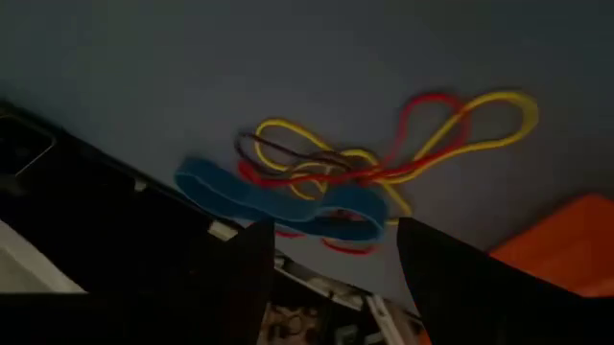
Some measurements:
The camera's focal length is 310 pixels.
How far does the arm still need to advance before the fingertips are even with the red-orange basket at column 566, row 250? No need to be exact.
1 inch.
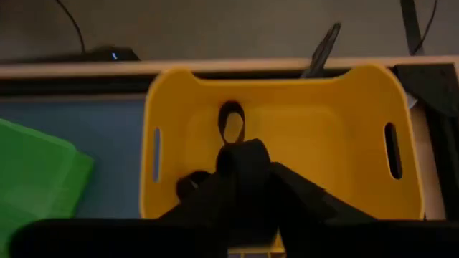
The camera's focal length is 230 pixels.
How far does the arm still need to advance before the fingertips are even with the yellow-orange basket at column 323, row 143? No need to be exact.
5 inches.
